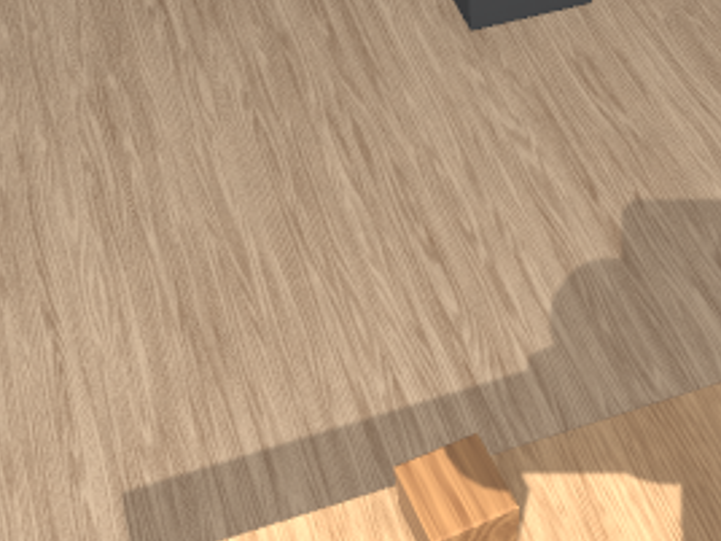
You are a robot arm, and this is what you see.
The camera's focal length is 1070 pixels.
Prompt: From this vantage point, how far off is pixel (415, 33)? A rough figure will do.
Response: Roughly 7 ft.

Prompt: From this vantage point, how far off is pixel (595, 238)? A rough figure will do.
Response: Roughly 6 ft.

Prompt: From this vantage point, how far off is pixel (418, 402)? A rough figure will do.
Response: Roughly 5 ft.

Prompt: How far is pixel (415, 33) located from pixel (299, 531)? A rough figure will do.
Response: Roughly 6 ft.

